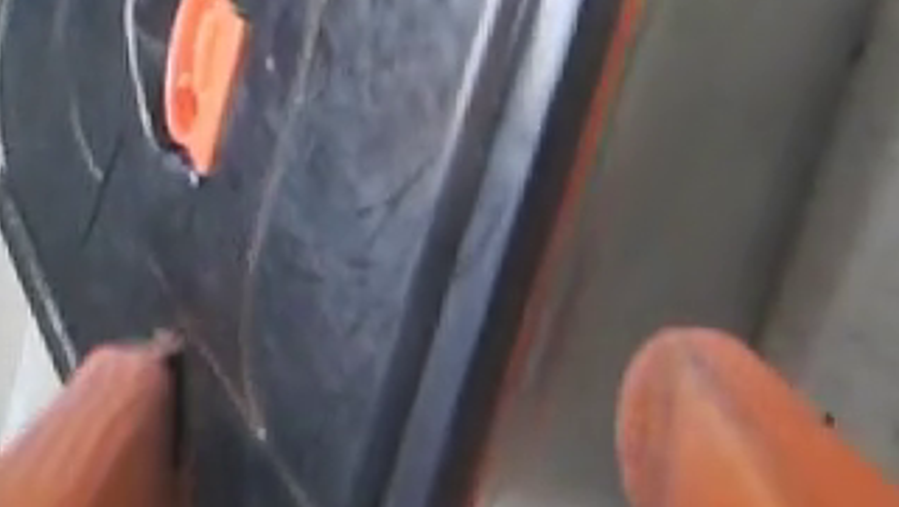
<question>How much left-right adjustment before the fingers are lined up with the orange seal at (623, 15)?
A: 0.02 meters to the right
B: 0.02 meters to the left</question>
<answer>A</answer>
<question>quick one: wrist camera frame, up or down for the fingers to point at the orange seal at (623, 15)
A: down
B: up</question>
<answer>B</answer>
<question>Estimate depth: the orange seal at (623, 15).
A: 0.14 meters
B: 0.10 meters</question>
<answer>A</answer>
